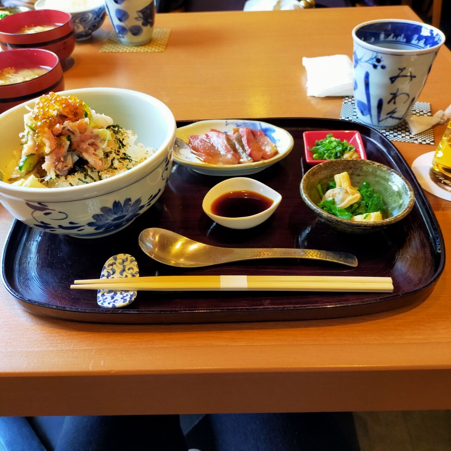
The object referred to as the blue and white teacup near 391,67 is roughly 11.4 cm long.
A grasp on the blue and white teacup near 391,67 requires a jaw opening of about 7.8 cm.
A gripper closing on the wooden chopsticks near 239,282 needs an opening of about 1.0 cm.
